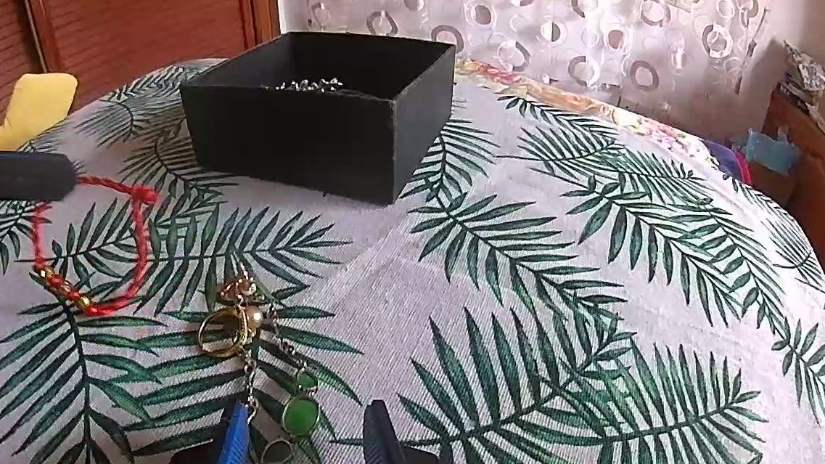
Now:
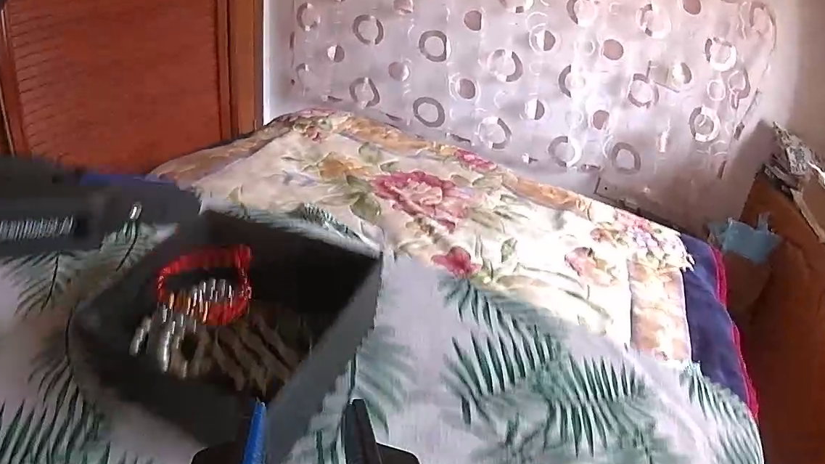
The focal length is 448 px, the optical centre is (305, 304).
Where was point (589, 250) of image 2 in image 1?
hidden
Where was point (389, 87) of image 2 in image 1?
[406, 18]
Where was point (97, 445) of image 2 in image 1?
[205, 206]
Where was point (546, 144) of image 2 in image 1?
[565, 65]
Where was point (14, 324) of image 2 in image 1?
[97, 155]
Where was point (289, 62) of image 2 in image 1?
[304, 2]
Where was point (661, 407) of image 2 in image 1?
[713, 190]
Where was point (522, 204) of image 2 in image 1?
hidden
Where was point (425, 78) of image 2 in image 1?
[441, 7]
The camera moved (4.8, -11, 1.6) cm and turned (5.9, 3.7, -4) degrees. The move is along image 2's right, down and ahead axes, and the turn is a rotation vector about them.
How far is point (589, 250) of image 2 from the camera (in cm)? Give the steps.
In image 1: hidden, so can't triangulate
Depth by eye ≈ 90.9 cm
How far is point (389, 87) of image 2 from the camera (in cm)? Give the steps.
In image 1: (406, 18)
Lens distortion: too large to triangulate
Depth by eye ≈ 190.5 cm
